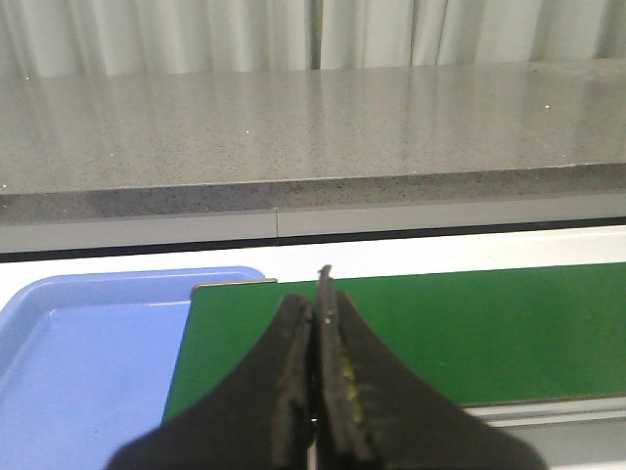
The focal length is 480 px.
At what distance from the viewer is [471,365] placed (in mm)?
353

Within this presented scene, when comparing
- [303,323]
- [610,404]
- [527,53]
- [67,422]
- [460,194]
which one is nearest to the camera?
[303,323]

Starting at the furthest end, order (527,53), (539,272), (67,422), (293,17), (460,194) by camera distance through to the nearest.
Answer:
(527,53) → (293,17) → (460,194) → (539,272) → (67,422)

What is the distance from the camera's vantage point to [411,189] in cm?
60.3

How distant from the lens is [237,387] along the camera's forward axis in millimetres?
76

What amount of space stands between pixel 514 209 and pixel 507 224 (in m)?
0.03

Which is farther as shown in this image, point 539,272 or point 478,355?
point 539,272

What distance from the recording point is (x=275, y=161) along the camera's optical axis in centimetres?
64.9

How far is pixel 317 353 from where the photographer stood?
0.10 m

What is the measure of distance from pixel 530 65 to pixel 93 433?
110.7 cm

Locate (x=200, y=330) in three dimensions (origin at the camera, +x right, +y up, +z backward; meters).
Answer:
(-0.093, -0.096, -0.394)

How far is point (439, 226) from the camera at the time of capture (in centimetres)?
63.7

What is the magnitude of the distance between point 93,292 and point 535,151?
569 mm

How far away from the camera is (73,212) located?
59.1 cm

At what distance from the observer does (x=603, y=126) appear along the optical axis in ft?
2.33

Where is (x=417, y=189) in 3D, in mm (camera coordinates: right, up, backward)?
(130, 30, -602)

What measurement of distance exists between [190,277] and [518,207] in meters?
0.42

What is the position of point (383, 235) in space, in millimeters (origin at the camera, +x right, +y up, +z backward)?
(94, -30, -640)

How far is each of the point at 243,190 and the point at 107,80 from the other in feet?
2.25

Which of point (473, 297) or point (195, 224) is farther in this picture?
point (195, 224)

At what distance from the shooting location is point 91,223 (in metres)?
0.60

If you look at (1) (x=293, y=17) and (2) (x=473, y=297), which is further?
(1) (x=293, y=17)

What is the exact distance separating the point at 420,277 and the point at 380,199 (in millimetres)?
181
